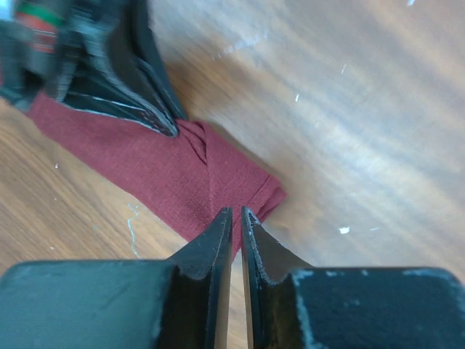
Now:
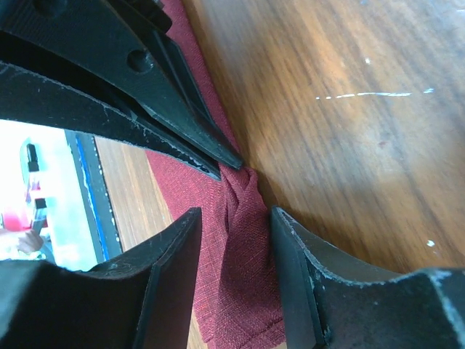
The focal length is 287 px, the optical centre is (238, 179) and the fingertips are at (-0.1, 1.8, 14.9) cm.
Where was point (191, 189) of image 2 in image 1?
[145, 157]
